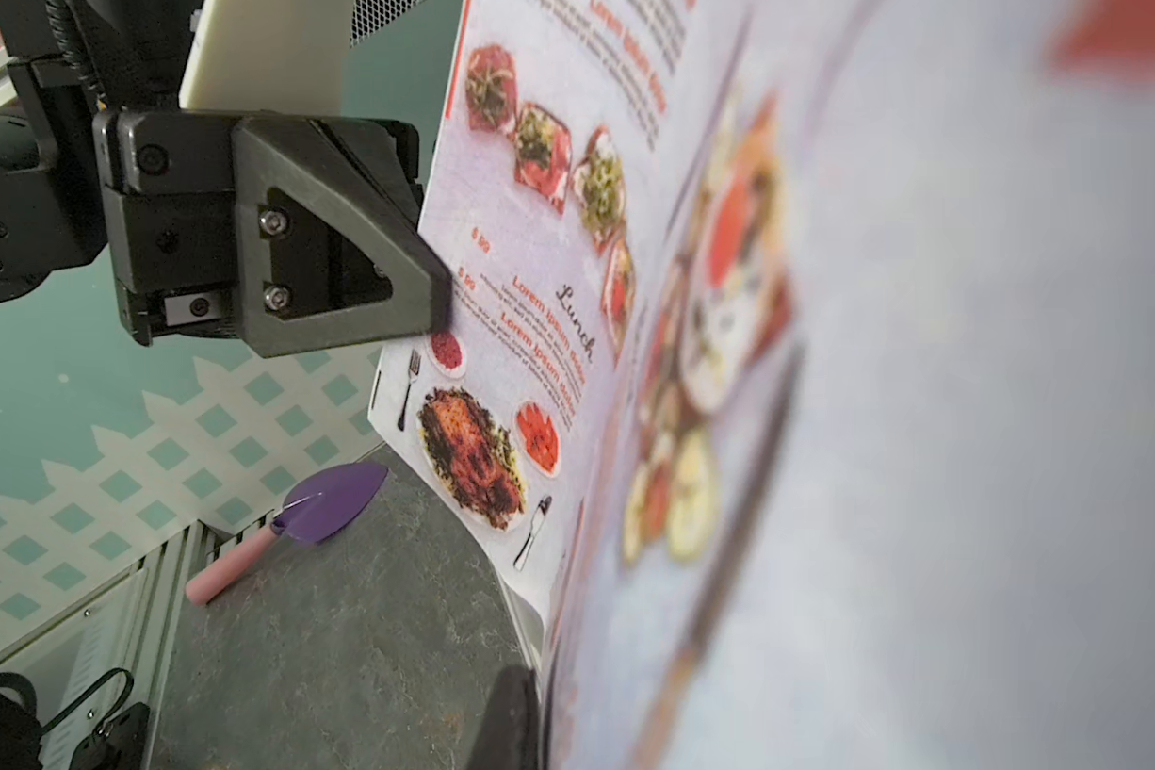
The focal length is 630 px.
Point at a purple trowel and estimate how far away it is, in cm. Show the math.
Pixel: (330, 499)
Endpoints: (187, 594), (380, 465)
Apparent size = √((380 - 187)² + (594 - 465)²) = 232 px
True size ≈ 21.7 cm
Depth = focal length · true size / apparent size = 630 · 21.7 / 232 = 58.9 cm
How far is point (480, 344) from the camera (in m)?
0.165
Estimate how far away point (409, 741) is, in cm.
41.7
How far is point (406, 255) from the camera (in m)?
0.168
